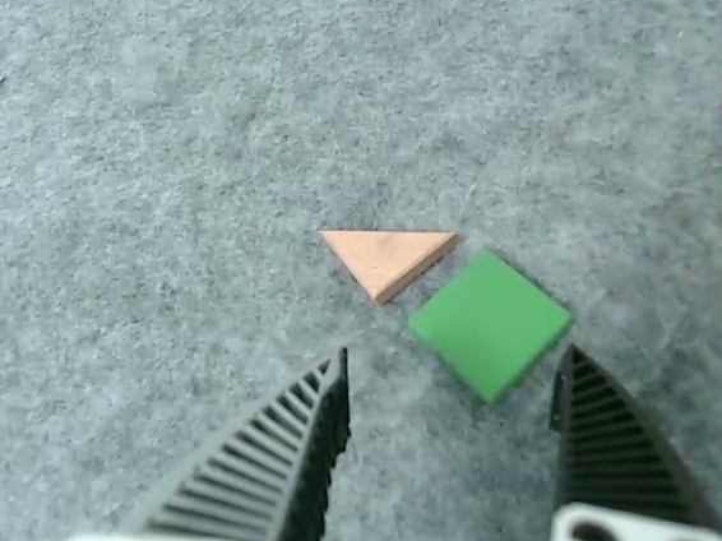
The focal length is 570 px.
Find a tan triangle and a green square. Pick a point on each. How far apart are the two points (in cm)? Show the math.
Tan triangle: pixel (385, 258), depth ≈ 18.7 cm
Green square: pixel (491, 324), depth ≈ 16.5 cm
Gap across the image ≈ 3.7 cm
Depth gap = 18.7 - 16.5 = 2.2 cm
Distance = √(gap across the image² + depth gap²) = √(3.7² + 2.2²) = 4.3 cm
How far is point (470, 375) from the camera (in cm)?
16.2
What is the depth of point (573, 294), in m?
0.171
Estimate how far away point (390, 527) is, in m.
0.161
